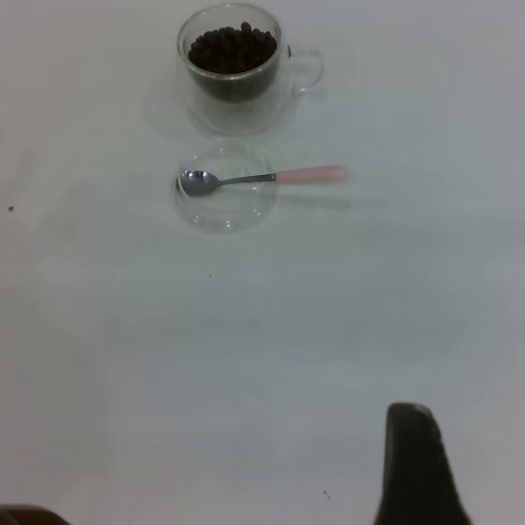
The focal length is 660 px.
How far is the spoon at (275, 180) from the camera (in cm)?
55.3
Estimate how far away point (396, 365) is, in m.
0.476
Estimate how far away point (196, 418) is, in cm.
46.3
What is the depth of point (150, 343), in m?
0.491
